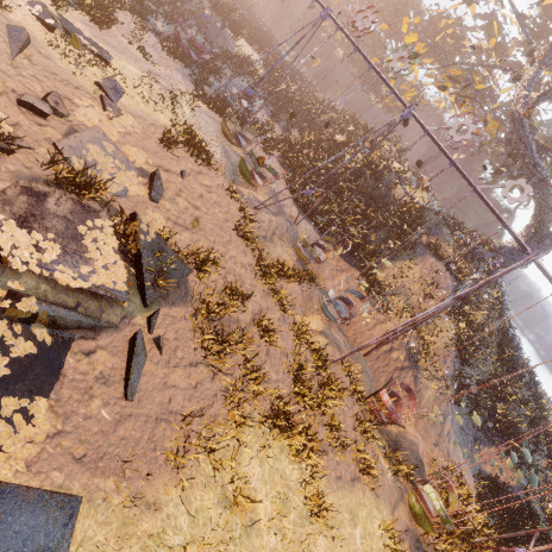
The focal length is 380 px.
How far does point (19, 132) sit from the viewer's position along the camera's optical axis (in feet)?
22.9

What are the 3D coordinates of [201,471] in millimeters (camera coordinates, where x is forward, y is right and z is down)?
(6186, -1160, 3022)

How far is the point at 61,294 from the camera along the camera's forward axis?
5858 mm

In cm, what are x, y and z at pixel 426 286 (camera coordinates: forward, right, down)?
(1862, 731, 42)

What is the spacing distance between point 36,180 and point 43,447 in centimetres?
452

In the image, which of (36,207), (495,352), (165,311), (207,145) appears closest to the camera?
(36,207)

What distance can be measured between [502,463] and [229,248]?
57.7 feet

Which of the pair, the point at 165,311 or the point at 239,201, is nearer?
the point at 165,311

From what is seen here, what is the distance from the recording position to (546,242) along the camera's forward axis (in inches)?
896

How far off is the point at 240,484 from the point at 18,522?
3.39 metres

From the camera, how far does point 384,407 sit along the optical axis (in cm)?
1207

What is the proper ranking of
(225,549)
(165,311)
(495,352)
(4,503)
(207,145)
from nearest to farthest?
(4,503), (225,549), (165,311), (207,145), (495,352)

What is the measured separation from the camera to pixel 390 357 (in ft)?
52.0

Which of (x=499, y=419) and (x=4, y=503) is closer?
(x=4, y=503)

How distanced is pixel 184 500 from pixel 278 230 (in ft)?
34.1

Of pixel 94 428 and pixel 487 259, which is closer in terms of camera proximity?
pixel 94 428

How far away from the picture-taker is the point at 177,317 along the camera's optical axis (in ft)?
25.0

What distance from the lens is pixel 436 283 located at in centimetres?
1935

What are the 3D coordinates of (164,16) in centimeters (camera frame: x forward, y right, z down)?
(1892, -583, -1366)

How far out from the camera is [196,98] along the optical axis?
15711 millimetres

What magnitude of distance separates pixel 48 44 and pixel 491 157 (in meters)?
47.5

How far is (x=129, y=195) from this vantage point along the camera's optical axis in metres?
8.47

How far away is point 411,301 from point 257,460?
13.3 meters
